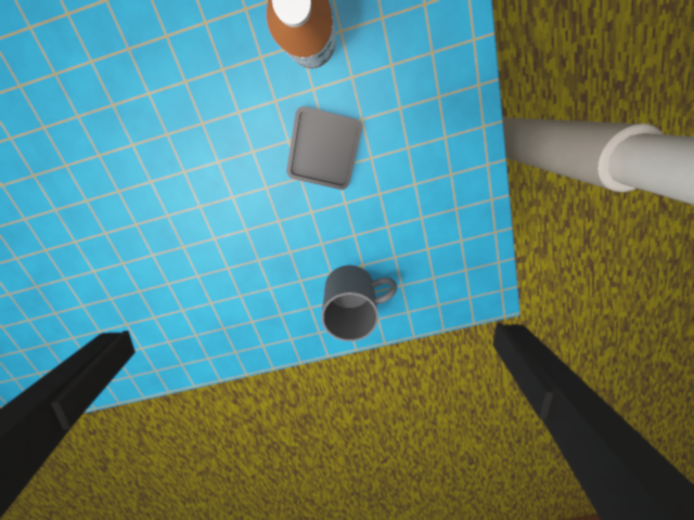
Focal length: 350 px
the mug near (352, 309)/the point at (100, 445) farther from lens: point at (100, 445)
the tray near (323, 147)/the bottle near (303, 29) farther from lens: tray
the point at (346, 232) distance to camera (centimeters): 53.6
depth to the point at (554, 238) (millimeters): 1436
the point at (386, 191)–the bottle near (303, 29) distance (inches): 9.8
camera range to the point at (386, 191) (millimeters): 511
